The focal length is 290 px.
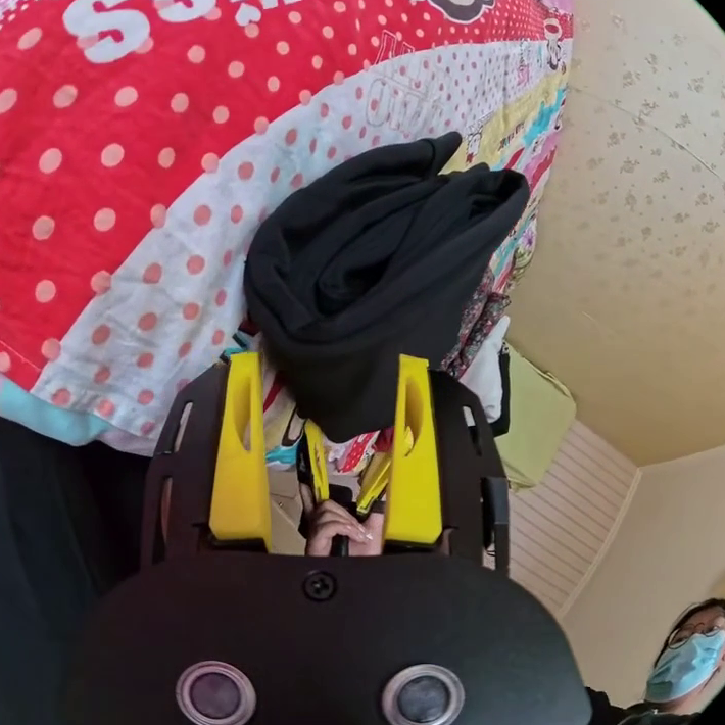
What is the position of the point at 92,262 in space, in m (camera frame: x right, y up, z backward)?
(-0.084, 0.032, -0.061)

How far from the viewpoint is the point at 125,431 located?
0.11 meters

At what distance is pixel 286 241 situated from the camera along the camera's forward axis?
13.3 centimetres

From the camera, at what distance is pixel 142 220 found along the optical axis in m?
0.07

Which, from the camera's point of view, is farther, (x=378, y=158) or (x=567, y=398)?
(x=567, y=398)

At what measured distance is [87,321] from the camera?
68 millimetres

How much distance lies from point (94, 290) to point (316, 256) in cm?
11.1

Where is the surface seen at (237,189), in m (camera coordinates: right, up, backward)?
(-0.050, 0.072, -0.099)

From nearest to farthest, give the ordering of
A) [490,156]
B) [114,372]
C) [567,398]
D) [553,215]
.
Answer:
[114,372] < [490,156] < [553,215] < [567,398]

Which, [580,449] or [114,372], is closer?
[114,372]

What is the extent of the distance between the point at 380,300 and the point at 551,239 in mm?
1614

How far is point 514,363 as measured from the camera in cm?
214.0

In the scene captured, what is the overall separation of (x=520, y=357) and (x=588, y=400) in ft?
2.41

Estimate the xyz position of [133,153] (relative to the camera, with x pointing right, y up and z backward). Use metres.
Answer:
(-0.069, 0.066, -0.056)

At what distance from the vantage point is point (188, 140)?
7.0cm

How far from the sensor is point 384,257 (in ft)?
0.54

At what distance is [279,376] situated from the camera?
0.628 feet

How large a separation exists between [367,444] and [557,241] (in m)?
1.44

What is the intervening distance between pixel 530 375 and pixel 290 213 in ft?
8.04

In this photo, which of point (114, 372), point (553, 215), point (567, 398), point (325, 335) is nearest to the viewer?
point (114, 372)

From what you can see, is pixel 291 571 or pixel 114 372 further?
pixel 114 372

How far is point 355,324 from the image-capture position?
0.14 metres

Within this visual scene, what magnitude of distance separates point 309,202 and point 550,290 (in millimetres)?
1860
